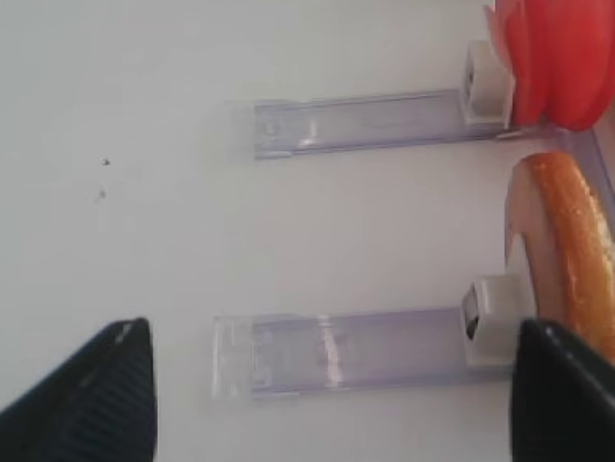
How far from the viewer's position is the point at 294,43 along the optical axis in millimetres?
436

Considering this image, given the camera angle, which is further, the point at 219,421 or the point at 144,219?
the point at 144,219

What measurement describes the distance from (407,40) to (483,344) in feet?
0.642

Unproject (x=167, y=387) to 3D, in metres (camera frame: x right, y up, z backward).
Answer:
(-0.059, -0.065, -0.334)

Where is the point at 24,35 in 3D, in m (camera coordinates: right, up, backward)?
(-0.168, 0.117, -0.459)

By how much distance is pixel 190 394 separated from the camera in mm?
331

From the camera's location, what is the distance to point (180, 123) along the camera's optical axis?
1.349 ft

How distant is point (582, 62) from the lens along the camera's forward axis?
0.331 m

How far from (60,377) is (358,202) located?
0.929ft

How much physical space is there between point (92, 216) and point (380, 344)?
0.513 ft

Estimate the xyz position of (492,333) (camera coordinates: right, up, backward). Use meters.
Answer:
(0.071, -0.039, -0.298)

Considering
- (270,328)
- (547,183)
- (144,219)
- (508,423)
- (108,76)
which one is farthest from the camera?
(108,76)

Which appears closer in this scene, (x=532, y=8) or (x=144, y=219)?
(x=532, y=8)

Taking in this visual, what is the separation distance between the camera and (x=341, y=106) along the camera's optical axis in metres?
0.407

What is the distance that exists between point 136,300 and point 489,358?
15.8 centimetres

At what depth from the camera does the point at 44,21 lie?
0.465 metres

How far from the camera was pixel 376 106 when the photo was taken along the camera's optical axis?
0.405 m

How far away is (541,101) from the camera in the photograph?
0.344 m

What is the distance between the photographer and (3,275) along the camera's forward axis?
370 millimetres

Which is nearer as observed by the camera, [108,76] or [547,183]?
[547,183]

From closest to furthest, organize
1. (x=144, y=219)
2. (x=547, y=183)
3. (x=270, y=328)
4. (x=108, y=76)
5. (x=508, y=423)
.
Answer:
(x=547, y=183) → (x=508, y=423) → (x=270, y=328) → (x=144, y=219) → (x=108, y=76)

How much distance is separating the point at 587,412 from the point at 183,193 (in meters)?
0.313

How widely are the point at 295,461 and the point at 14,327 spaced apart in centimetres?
14.2
